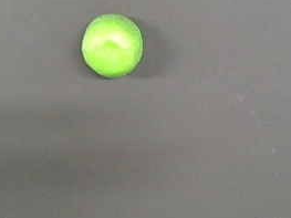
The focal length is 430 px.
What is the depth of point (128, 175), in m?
0.600
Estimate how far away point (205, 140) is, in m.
0.586
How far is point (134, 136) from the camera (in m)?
0.588
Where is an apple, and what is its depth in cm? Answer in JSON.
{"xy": [111, 45], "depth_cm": 48.9}
